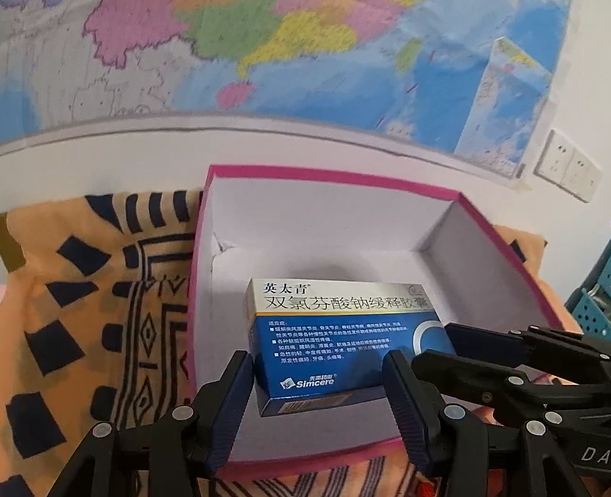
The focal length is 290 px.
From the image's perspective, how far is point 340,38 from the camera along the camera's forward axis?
236 millimetres

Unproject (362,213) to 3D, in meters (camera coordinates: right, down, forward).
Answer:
(0.064, -0.040, 0.322)

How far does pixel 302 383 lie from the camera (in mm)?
104

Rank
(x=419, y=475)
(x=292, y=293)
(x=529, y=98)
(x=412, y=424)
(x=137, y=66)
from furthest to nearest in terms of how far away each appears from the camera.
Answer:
(x=529, y=98) → (x=137, y=66) → (x=419, y=475) → (x=292, y=293) → (x=412, y=424)

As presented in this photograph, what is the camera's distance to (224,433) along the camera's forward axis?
0.07 meters

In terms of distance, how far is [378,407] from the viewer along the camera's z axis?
0.21 m

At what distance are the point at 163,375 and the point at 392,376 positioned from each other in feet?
0.63

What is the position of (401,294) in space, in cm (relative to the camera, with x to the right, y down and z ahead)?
(5.5, 2.6, 15.6)

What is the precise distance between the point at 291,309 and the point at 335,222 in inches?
8.18

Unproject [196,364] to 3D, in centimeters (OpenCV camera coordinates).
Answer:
(-5.1, 5.2, 12.0)

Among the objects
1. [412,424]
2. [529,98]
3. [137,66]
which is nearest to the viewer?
[412,424]

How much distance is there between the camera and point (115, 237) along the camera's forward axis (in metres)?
0.29

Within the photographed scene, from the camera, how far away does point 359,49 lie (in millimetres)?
245

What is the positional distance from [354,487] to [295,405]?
4.95 inches

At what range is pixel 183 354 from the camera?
22.4 cm

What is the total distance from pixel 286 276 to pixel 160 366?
0.16 metres

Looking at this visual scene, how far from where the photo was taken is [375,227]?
0.34 metres

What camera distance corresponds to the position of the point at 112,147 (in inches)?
10.38

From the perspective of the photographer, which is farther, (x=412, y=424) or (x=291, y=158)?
(x=291, y=158)

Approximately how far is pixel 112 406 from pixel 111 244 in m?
0.20

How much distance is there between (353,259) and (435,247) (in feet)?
0.40
